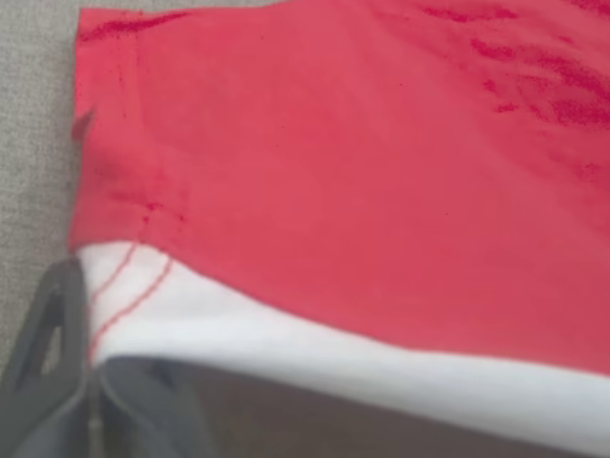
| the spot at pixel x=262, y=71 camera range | 0.209 m |
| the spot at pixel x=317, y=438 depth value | 0.139 m |
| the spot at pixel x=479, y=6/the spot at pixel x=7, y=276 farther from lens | the spot at pixel x=479, y=6 |
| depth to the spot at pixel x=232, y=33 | 0.218 m |
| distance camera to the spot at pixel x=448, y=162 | 0.211 m |
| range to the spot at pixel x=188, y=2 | 0.241 m |
